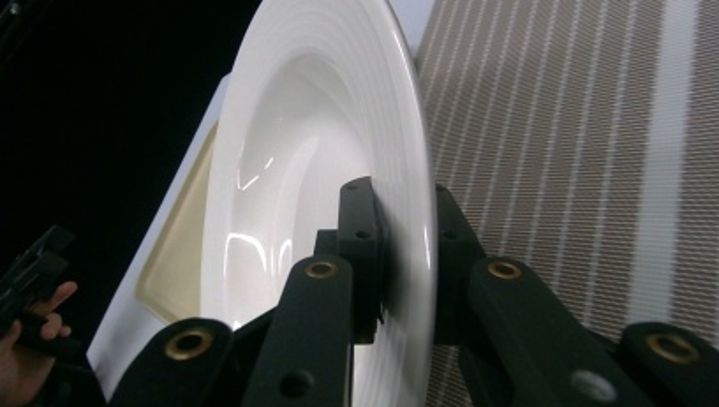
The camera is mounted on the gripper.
1. I need the actual distance from point (536, 110) to point (705, 212), not the on-screen one.
(a) 335 mm
(b) 169 mm
(c) 85 mm
c
2. Is it the case that point (452, 71) is closer to the camera than point (268, 37)?
(a) No
(b) Yes
a
3. How much distance separates the camera from point (536, 110)?
(a) 291 mm
(b) 679 mm
(c) 445 mm
(d) 190 mm
d
4. From this vantage point, how far off is point (316, 14)?
(a) 268 mm
(b) 505 mm
(c) 142 mm
c
5. Which is farther from the spot the photo was taken from, point (635, 67) or point (705, 212)?
(a) point (705, 212)
(b) point (635, 67)
b
6. For this image, determine the depth of point (707, 210).
(a) 252 mm
(b) 64 mm
(c) 499 mm
(d) 127 mm
d
7. How far is point (268, 37) away from point (635, 67)?
(a) 801 mm
(b) 365 mm
(c) 166 mm
(d) 76 mm
c
8. how far away is point (316, 14) from point (707, 210)
(a) 47 mm
(b) 84 mm
(c) 152 mm
c
